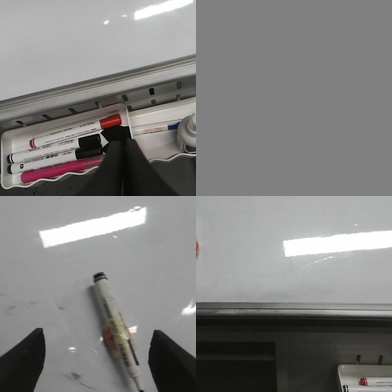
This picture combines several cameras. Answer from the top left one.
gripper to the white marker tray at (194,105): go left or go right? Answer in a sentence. Relative to my fingers, the white marker tray at (194,105) is on my right.
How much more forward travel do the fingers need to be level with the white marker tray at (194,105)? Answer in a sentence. Along the tool axis, the white marker tray at (194,105) sits beyond the tool tip by 247 mm.
